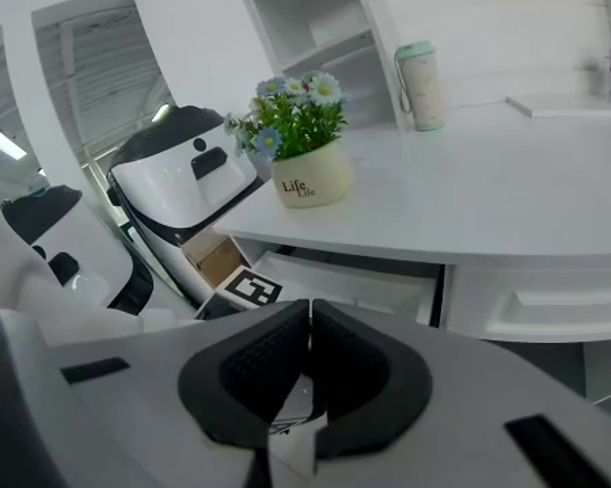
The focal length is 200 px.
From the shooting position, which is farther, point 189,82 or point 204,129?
point 189,82

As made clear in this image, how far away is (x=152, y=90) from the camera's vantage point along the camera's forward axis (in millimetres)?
2967

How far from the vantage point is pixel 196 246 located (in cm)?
54.4

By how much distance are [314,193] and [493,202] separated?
0.705 ft

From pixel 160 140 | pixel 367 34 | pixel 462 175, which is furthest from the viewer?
pixel 160 140

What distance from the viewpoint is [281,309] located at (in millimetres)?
105

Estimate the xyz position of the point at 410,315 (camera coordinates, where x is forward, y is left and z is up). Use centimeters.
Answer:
(30.9, -16.6, -11.9)

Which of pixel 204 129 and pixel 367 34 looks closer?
pixel 367 34

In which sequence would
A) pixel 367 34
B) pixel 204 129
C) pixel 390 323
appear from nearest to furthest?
pixel 390 323 → pixel 367 34 → pixel 204 129

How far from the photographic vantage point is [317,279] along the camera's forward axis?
40.4 centimetres

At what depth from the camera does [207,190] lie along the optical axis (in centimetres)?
72.2

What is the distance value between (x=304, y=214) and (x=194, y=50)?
4.002 feet

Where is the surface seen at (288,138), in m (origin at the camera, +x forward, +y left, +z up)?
(0.226, 0.022, 0.126)

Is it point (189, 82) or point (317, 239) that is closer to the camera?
point (317, 239)

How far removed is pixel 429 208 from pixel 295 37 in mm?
651

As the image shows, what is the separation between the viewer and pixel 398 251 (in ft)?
0.59

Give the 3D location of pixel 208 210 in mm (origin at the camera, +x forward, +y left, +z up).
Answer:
(733, 367, 116)

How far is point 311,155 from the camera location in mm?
246

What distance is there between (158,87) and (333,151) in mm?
5063

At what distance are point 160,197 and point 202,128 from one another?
310 mm

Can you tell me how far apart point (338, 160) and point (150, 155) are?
0.69 m

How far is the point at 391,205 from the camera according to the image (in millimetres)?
228

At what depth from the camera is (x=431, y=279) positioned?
0.27m
